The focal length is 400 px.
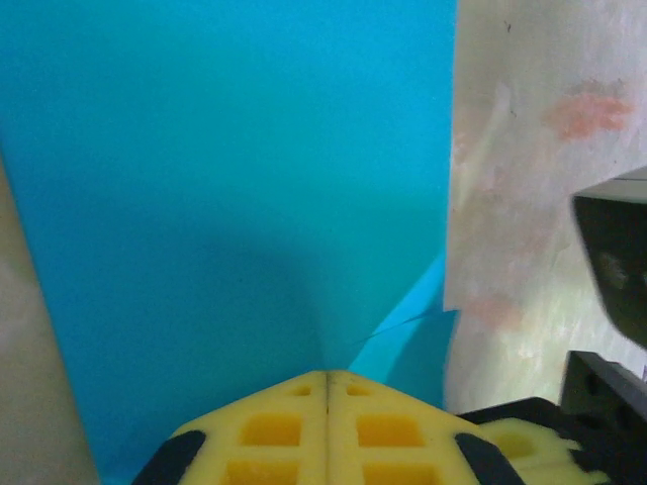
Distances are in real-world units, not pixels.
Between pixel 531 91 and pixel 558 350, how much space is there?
0.518ft

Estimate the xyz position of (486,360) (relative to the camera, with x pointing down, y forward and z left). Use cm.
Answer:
(4.8, 16.2, -6.7)

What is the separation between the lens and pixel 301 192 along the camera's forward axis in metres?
0.082

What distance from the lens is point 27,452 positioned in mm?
56

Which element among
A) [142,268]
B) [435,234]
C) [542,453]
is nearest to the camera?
[142,268]

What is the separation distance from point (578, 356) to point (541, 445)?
0.148ft

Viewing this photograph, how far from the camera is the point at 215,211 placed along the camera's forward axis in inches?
2.75

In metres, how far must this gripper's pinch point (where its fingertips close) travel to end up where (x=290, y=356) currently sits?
0.013

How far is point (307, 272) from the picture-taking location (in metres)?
0.087

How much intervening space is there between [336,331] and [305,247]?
24 millimetres

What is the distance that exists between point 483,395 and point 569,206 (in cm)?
11.2

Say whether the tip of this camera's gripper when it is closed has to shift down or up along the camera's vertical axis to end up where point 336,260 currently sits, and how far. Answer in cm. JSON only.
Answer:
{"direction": "up", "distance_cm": 2.6}

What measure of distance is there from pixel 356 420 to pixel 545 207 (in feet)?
0.516

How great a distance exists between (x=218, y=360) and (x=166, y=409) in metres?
0.012

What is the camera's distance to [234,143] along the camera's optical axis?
0.230ft

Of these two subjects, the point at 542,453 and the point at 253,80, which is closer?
the point at 253,80

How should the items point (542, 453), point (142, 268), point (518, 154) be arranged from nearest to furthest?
point (142, 268)
point (542, 453)
point (518, 154)

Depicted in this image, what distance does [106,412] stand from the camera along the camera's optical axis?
6.2 centimetres

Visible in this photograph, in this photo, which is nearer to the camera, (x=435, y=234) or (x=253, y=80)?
(x=253, y=80)

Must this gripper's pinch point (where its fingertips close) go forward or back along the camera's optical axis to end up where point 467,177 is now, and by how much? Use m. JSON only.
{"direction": "forward", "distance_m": 0.034}

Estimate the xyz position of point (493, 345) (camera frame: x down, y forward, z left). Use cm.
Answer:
(4.3, 16.5, -7.1)

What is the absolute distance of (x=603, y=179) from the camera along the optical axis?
24.7 cm

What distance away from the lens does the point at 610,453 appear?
0.317 feet

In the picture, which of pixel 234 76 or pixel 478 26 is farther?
pixel 478 26

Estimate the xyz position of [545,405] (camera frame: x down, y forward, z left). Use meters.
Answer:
(0.048, 0.115, -0.065)

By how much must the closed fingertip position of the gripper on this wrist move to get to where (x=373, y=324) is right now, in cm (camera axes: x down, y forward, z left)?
(-0.8, 1.0, -1.2)

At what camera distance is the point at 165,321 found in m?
0.067
